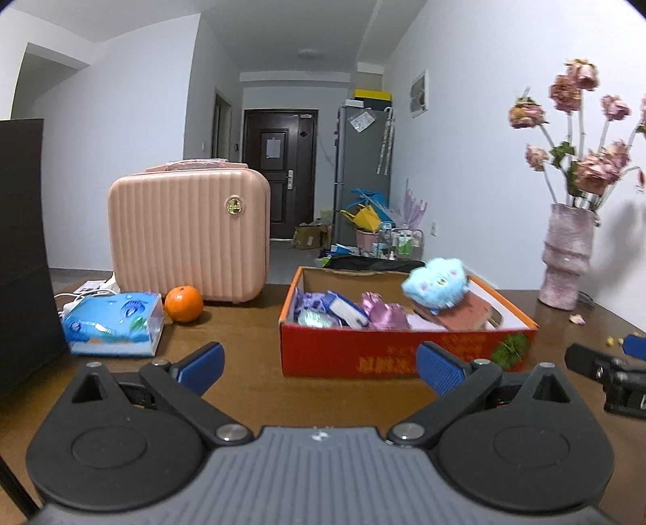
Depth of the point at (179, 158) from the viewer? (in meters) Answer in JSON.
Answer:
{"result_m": 2.36}
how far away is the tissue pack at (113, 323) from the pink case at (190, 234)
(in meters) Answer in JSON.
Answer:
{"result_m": 0.20}
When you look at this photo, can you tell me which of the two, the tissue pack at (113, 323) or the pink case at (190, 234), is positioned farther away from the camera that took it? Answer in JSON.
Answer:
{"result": "pink case"}
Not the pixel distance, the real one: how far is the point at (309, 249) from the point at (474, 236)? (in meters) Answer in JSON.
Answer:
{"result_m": 3.08}
